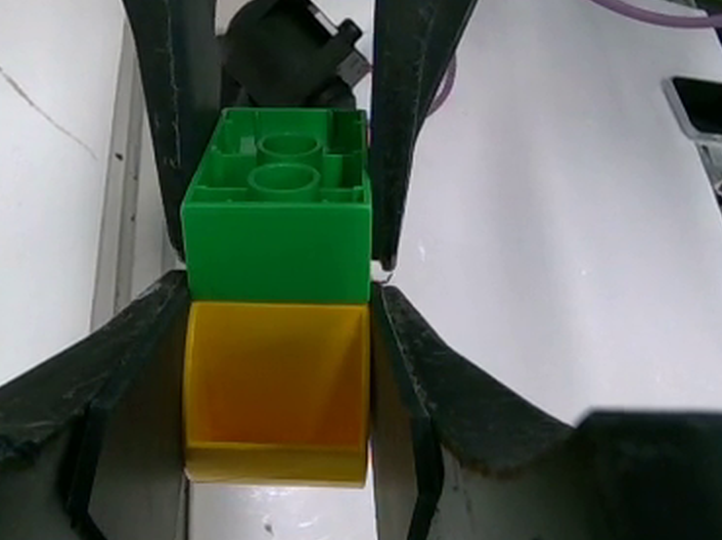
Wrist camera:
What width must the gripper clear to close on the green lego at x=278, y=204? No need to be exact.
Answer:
3 cm.
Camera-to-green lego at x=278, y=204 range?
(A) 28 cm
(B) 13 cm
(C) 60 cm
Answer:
B
